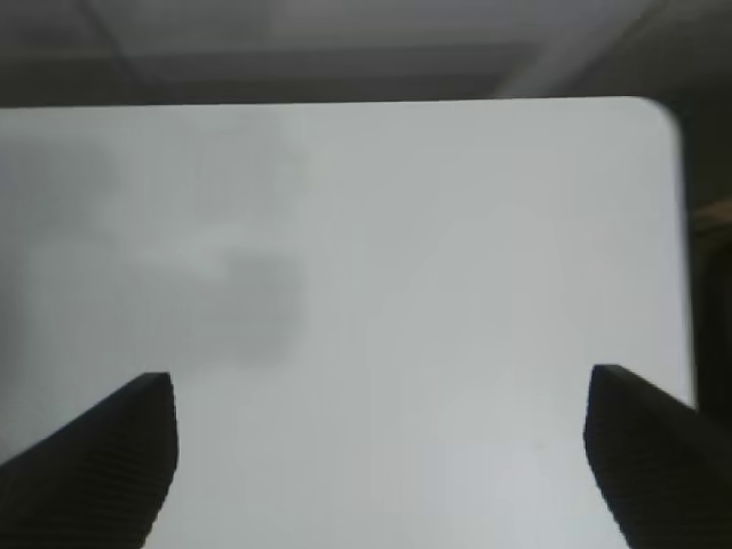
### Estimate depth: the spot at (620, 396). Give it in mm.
The camera sees the spot at (620, 396) at a depth of 107 mm.

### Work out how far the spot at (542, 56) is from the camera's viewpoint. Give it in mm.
From the viewpoint of this photo, the spot at (542, 56) is 445 mm away.

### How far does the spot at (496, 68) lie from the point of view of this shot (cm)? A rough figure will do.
The spot at (496, 68) has a depth from the camera of 46 cm.

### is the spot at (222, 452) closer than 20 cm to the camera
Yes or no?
No.

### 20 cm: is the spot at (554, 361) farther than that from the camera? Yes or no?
Yes.

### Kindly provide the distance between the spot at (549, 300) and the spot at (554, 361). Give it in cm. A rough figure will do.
A string stretched from the spot at (549, 300) to the spot at (554, 361) would measure 4 cm.

